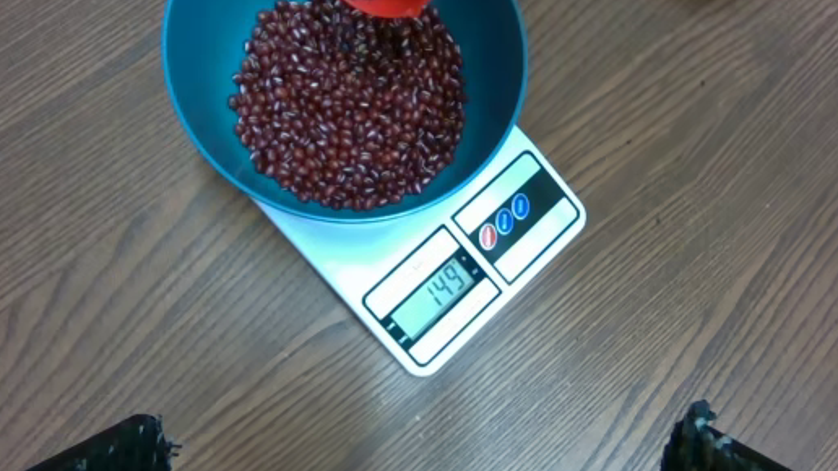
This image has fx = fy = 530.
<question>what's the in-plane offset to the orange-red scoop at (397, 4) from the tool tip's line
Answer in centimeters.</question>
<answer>left by 1.3; up by 7.1</answer>
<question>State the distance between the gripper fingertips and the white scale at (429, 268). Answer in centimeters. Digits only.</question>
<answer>22.0</answer>
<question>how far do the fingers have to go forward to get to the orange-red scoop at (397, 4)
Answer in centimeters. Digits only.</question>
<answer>19.2</answer>
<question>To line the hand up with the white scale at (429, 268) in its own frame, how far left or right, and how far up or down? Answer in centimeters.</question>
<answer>right by 0.2; down by 7.1</answer>
